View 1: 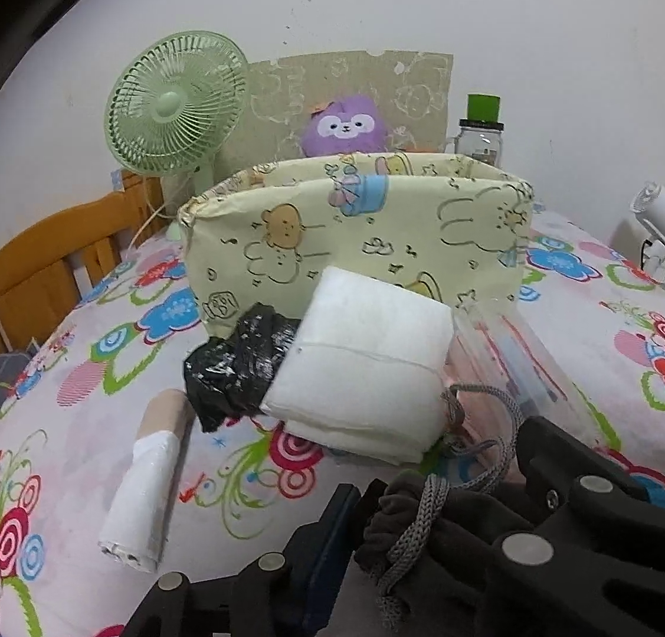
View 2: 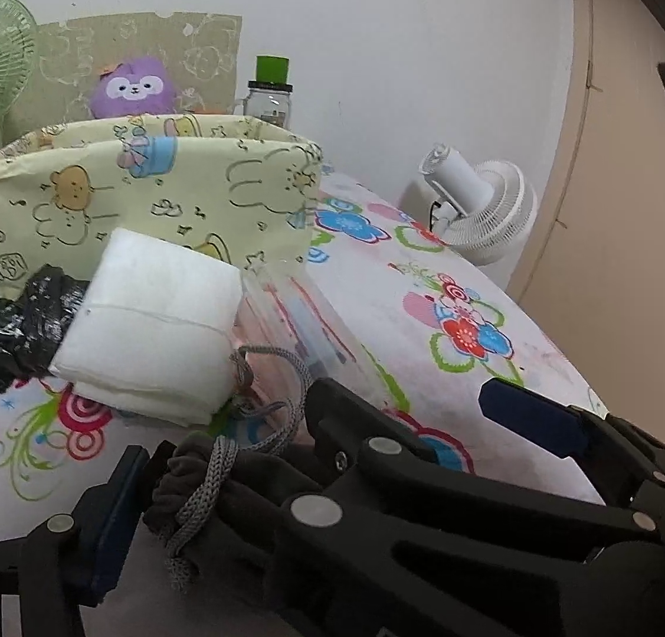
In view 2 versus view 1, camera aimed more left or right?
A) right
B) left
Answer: A
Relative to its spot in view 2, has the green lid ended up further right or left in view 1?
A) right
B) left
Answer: A
